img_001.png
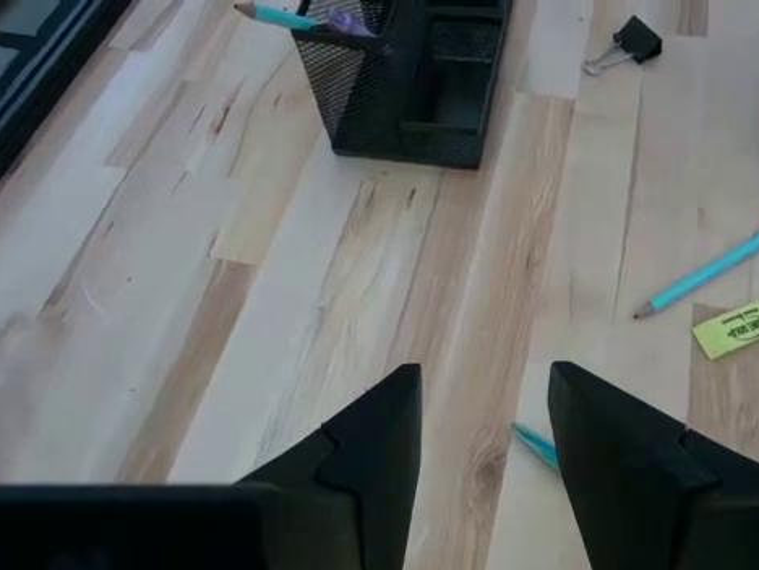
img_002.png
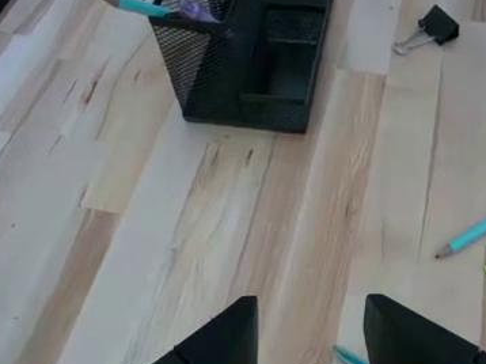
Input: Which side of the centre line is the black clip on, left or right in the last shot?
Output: right
